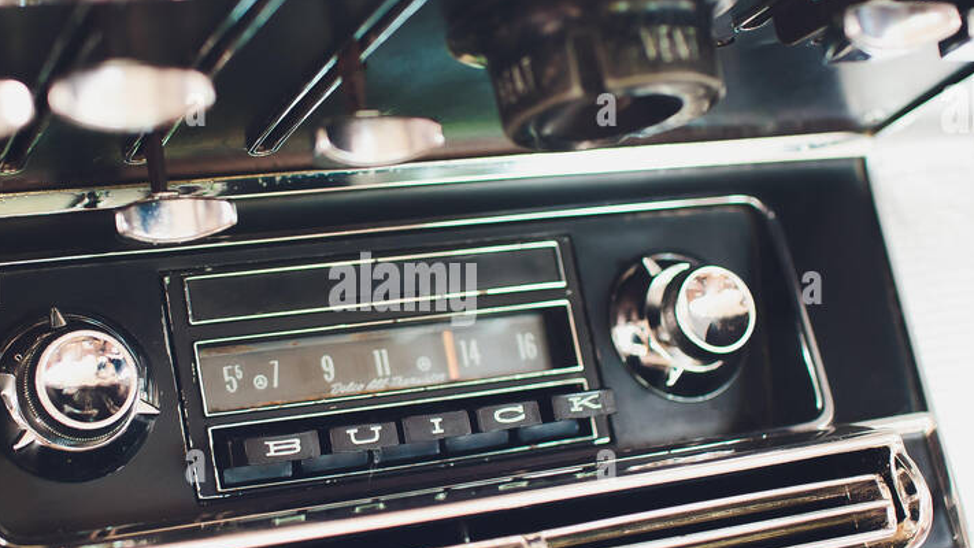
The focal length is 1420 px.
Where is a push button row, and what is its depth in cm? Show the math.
Pixel: (415, 437)
Opposite edges: (226, 469), (611, 404)
Span in pixels = sqrt((611 - 226)^2 + (469 - 404)^2) = 390 px
Physical span ≈ 10.0 cm
Depth = focal length * physical span / span in pixels = 1420 * 10.0 / 390 = 36.4 cm
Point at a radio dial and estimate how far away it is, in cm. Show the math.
Pixel: (74, 396)
Opposite edges: (28, 330), (119, 462)
Span in pixels = sqrt((119 - 28)^2 + (462 - 330)^2) = 160 px
Physical span ≈ 3.9 cm
Depth = focal length * physical span / span in pixels = 1420 * 3.9 / 160 = 34.6 cm
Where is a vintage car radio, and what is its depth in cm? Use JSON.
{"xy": [362, 363], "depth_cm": 36.4}
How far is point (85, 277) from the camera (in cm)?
35.8
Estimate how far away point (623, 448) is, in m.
0.388
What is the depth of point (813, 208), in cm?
43.2
